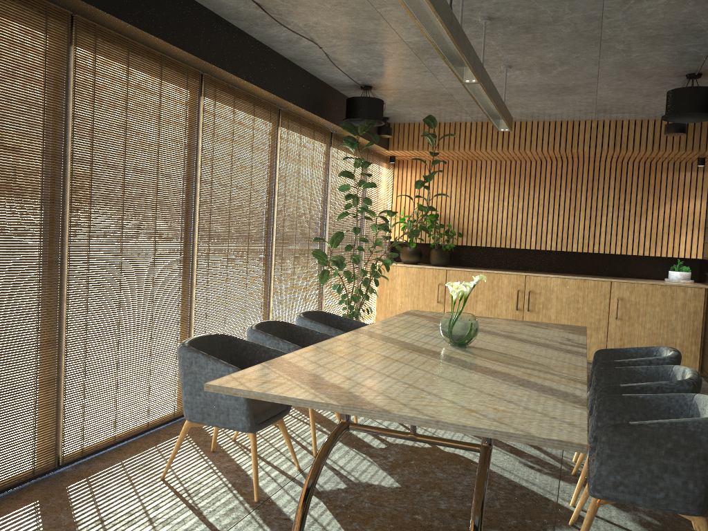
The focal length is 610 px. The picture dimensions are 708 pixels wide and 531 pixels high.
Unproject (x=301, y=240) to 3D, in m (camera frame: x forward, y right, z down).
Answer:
(7.50, -0.64, -0.31)

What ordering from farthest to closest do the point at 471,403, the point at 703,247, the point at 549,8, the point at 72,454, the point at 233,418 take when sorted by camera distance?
the point at 703,247
the point at 549,8
the point at 72,454
the point at 233,418
the point at 471,403

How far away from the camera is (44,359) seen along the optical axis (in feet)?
13.1

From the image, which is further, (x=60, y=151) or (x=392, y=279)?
(x=392, y=279)

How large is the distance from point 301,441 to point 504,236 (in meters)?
6.18

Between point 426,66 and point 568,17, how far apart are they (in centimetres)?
181

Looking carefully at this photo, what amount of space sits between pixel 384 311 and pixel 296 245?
3.32 metres

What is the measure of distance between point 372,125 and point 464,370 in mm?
4244

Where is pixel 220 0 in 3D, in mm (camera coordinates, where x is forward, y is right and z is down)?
(4803, -1043, -2077)

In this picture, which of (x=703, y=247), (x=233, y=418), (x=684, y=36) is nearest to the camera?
(x=233, y=418)

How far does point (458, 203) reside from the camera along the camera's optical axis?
10401mm

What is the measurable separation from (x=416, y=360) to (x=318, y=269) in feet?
13.7

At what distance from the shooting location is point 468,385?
11.0ft

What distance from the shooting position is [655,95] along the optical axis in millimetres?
7001

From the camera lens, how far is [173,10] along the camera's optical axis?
4.59 metres

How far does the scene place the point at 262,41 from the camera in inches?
229

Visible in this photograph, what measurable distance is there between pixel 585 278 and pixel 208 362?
6806 mm

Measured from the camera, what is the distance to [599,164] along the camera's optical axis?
31.5 feet

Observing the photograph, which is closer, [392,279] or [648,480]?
[648,480]

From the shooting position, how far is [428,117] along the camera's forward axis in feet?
25.3

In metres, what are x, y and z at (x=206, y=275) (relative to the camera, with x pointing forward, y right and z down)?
(5.65, -1.36, 0.09)

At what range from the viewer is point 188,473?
4257mm

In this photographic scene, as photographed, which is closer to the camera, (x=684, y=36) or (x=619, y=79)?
(x=684, y=36)
